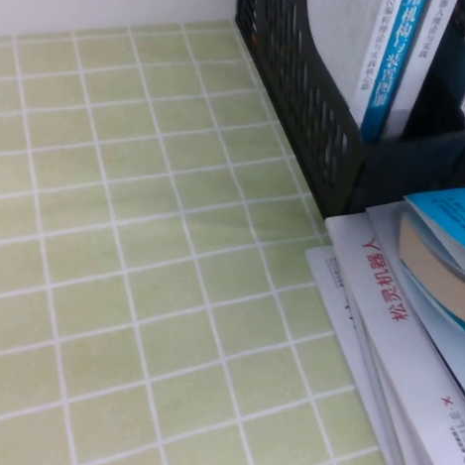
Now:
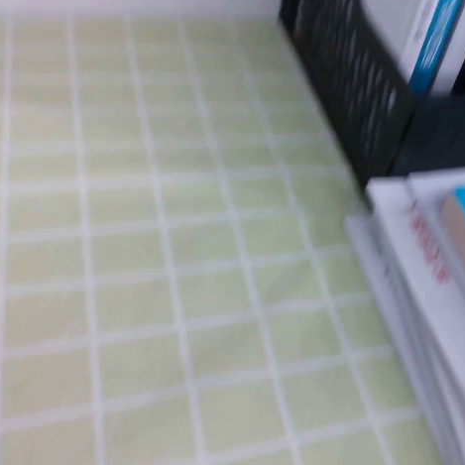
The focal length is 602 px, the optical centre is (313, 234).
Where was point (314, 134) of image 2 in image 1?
[274, 156]
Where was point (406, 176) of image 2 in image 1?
[363, 212]
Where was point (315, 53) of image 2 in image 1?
[273, 66]
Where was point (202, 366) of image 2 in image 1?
[167, 426]
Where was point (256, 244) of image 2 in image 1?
[217, 287]
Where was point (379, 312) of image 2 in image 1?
[337, 352]
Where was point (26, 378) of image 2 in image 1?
[0, 452]
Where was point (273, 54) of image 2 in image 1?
[230, 62]
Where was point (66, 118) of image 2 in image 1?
[20, 158]
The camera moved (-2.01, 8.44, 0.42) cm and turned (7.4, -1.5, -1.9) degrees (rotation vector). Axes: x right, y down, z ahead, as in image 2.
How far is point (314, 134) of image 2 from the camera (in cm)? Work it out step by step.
In image 1: (274, 156)
Lens distortion: small
Corrected for the turn = (274, 156) rotated by (-7.4, 1.5, 1.9) degrees = (291, 233)
Shift in y = 233 - 134 = 99 px
Pixels from centre = 233 - 234 = -1 px
Depth = (focal length * move down - pixels from centre * move ahead) / shift = (602 * 8.44 - (-1) * 0.42) / 99 = (5080.88 - (-0.42)) / 99 = 5081.3 / 99 = 51.3 cm
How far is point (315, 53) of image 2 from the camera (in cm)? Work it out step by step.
In image 1: (273, 66)
Lens distortion: small
Corrected for the turn = (273, 66) rotated by (-7.4, 1.5, 1.9) degrees = (294, 147)
Shift in y = 147 - 53 = 94 px
Pixels from centre = 147 - 234 = -87 px
Depth = (focal length * move down - pixels from centre * move ahead) / shift = (602 * 8.44 - (-87) * 0.42) / 94 = (5080.88 - (-36.54)) / 94 = 5117.42 / 94 = 54.4 cm
